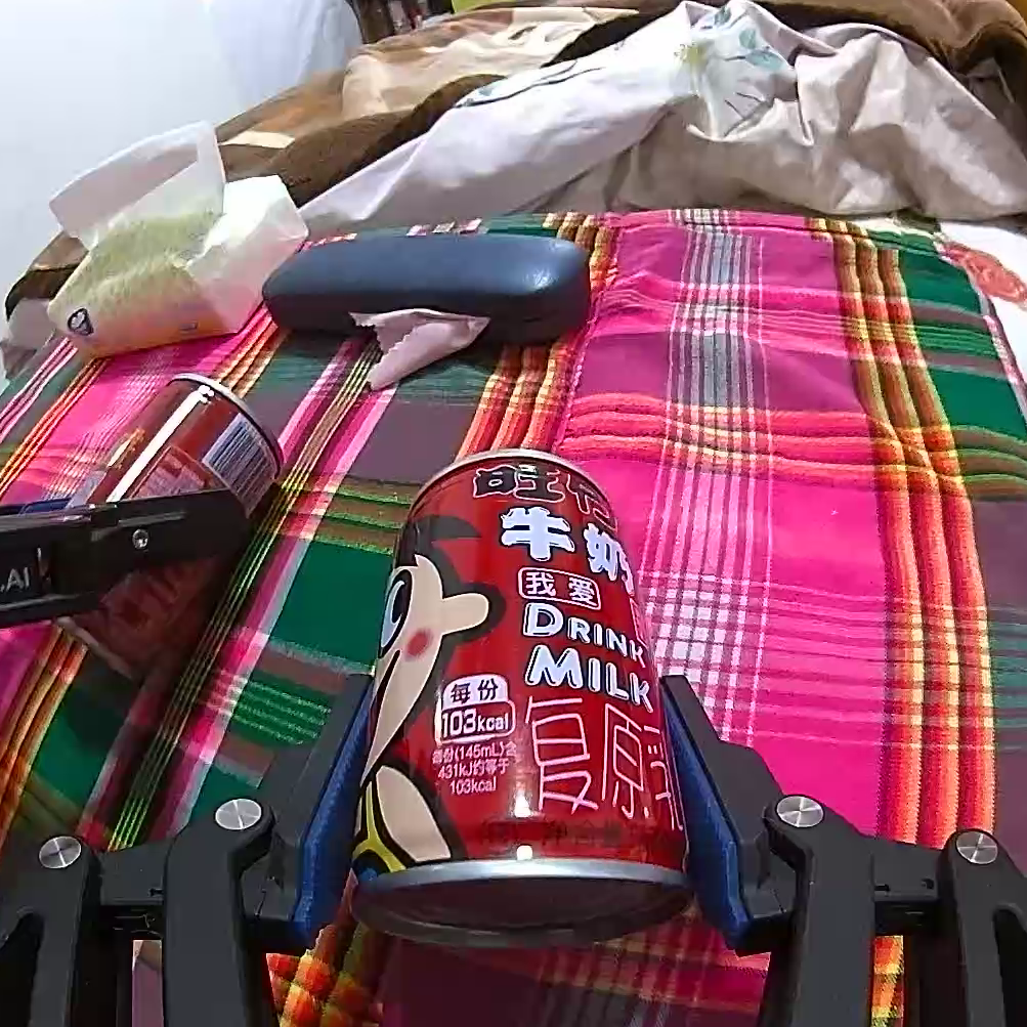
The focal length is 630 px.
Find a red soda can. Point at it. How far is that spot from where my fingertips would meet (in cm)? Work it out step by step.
Where the fingertips would meet: at (512, 710), depth ≈ 12.9 cm
Red soda can: at (521, 815), depth ≈ 7.4 cm
Ahead = object depth − fingertip depth = 7.4 − 12.9 = -5.5 cm
Right of the fingertips ≈ 0.1 cm
Down from the fingertips ≈ -0.2 cm
Total distance = √(ahead² + right² + down²) = √((-5.5)² + 0.1² + (-0.2)²) = 5.5 cm
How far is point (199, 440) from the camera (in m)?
0.162
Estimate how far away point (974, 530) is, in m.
0.141
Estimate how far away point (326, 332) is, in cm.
25.9
